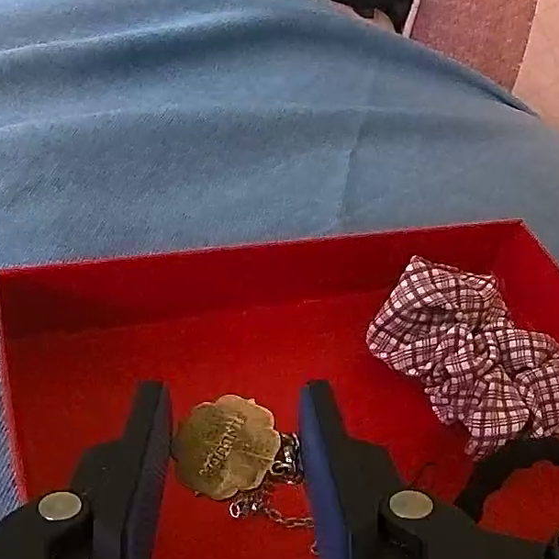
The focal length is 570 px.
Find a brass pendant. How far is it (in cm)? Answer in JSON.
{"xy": [228, 443], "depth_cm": 11.6}
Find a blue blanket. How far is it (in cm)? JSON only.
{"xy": [105, 95], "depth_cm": 29.5}
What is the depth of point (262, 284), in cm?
21.0
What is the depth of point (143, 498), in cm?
8.7
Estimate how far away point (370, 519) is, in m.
0.078
